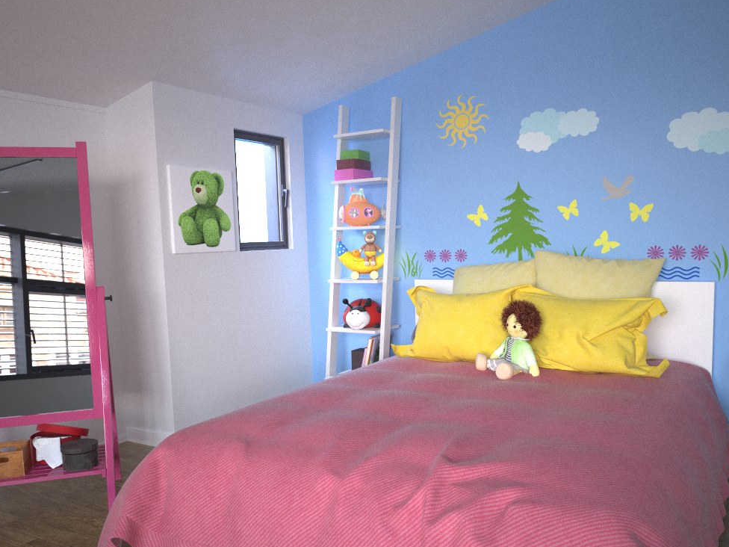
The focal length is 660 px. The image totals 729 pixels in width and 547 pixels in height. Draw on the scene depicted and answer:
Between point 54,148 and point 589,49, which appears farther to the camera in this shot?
point 589,49

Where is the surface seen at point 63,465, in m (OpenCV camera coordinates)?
(-1.21, 0.77, 2.61)

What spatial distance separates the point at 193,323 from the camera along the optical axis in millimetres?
3477

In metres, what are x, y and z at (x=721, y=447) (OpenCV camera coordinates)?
(1.40, 0.68, 2.56)

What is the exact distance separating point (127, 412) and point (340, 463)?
2.11 m

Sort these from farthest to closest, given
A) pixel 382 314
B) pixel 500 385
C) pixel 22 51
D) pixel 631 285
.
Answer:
pixel 382 314 > pixel 631 285 > pixel 22 51 > pixel 500 385

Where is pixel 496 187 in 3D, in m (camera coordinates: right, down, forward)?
(0.72, -0.47, 3.64)

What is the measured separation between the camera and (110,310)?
3473 millimetres

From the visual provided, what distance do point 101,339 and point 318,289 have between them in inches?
70.6

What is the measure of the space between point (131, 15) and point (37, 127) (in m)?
0.87

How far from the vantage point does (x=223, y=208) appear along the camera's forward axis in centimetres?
366

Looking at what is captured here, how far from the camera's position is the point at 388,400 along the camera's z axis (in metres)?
2.35

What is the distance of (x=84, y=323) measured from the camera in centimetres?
272

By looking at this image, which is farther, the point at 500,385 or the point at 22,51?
the point at 22,51

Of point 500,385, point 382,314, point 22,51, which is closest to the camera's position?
point 500,385

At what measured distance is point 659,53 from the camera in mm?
3190

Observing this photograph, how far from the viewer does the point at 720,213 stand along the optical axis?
309 cm

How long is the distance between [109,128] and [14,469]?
5.78 feet

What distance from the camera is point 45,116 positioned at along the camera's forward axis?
3.19 m

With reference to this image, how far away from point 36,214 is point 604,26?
275cm

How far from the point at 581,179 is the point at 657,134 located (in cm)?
40

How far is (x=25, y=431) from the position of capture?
3065 mm

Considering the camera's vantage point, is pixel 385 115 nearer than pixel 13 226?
No
